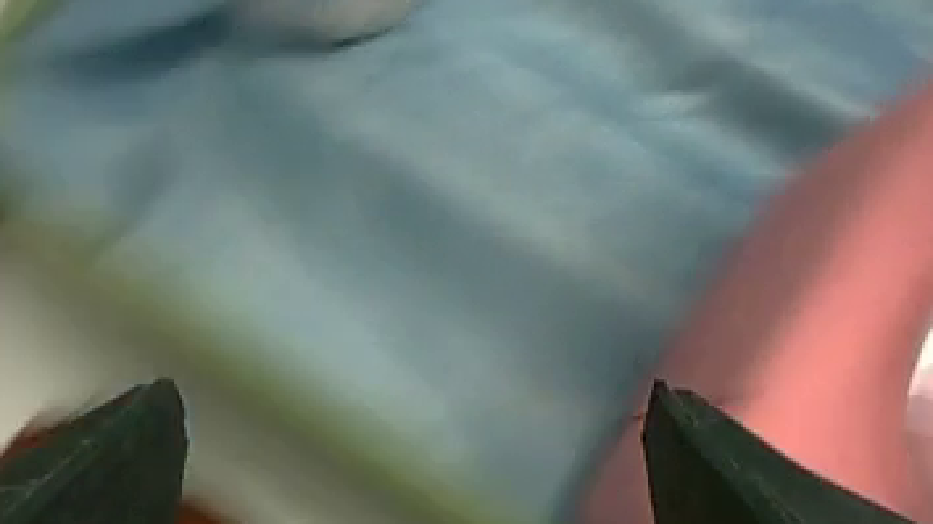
Compared with the fingertips, the pink case at 844,359 sits off to the side by 10.6 centimetres right.
The forward distance from the fingertips along the gripper's pointing direction to the pink case at 844,359 is 7.1 centimetres.
